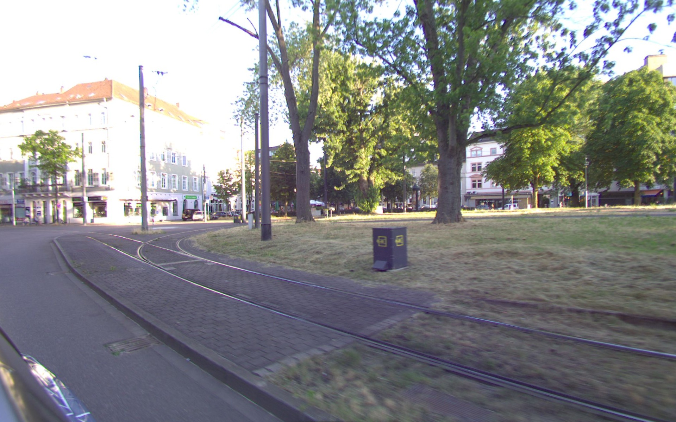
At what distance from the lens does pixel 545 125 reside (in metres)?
14.0

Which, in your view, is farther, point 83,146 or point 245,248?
point 83,146

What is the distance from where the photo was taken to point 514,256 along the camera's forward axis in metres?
7.45

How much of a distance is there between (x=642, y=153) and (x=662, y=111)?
5.58 metres

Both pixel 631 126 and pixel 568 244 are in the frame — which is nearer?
pixel 568 244

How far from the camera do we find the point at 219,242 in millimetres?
14287

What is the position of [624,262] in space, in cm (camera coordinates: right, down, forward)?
(512, 89, 616)

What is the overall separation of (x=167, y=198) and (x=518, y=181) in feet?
173

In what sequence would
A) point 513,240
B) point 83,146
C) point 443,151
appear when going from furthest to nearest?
point 83,146 → point 443,151 → point 513,240

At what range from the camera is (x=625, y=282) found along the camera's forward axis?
17.2 feet

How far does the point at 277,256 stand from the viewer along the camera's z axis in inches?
398

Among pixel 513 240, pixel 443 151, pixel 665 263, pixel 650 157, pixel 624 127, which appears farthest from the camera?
pixel 624 127

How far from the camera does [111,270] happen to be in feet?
29.3

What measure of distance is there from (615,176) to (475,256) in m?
47.1

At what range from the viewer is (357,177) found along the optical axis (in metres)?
40.3

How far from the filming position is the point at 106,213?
187 feet

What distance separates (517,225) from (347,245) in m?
6.71

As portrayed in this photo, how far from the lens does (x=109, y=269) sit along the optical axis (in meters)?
8.93

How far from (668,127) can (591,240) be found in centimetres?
4102

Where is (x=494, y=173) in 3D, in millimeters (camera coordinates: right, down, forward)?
(18668, -4007, 40443)

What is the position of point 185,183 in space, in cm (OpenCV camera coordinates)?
(-2720, -474, 6465)

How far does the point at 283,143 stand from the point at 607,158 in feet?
139
